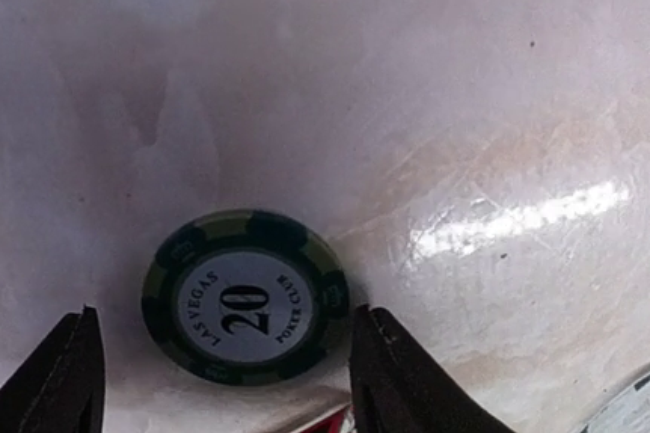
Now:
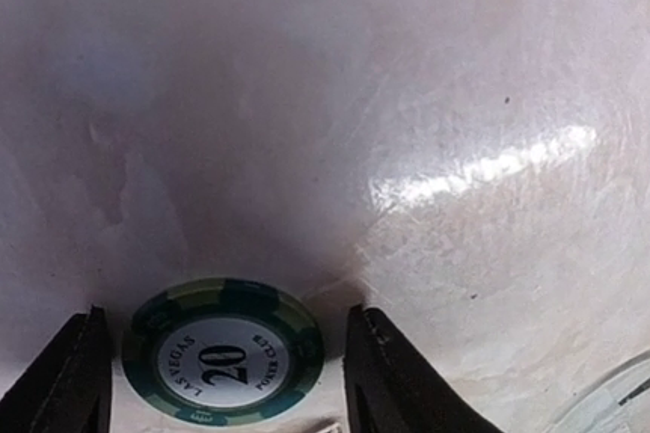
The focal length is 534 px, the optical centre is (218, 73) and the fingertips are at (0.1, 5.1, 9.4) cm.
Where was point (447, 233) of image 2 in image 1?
[476, 179]
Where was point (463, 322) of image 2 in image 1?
[491, 285]
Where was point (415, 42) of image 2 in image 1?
out of view
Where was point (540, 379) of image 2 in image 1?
[570, 366]
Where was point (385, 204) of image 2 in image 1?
[416, 140]
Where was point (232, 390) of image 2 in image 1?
[251, 341]
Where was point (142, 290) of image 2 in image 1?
[169, 221]
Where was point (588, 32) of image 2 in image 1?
out of view
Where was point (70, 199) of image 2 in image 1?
[108, 117]
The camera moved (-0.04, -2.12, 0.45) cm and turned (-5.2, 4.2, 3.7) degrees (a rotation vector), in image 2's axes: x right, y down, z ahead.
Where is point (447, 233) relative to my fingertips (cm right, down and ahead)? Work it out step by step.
Match in image 1: (476, 179)
Lens distortion: significant, but it mostly cancels in the depth
Corrected for the turn = (476, 179) rotated by (5.2, -4.2, -3.7) degrees = (431, 112)
Disparity in y = 112 − 233 = -121 px
Pixels from centre = 112 − 73 = 39 px
Depth = (focal length × move down − pixels from centre × move ahead) / disparity = (534 × (-2.12) − 39 × 0.45) / (-121) = (-1132.08 − 17.55) / (-121) = -1149.63 / (-121) = 9.5 cm
Right of the camera ≈ 4.5 cm
Down from the camera ≈ 3.1 cm
Offset = (right, down, depth) − fingertips = (4.5, 3.1, 9.5) − (0.1, 5.1, 9.4) = (4.4, -2.0, 0.1) cm
Would closing now pinch that exact spot? maybe
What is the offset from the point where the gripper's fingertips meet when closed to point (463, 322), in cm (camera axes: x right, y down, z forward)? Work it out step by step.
Match in image 1: (491, 285)
Lens distortion: too large to triangulate
Estimated depth ≈ 9.5 cm
Right of the camera ≈ 5.1 cm
Down from the camera ≈ 5.2 cm
Offset = (right, down, depth) − fingertips = (5.1, 5.2, 9.5) − (0.1, 5.1, 9.4) = (5.0, 0.1, 0.1) cm
Would closing now pinch that exact spot? maybe
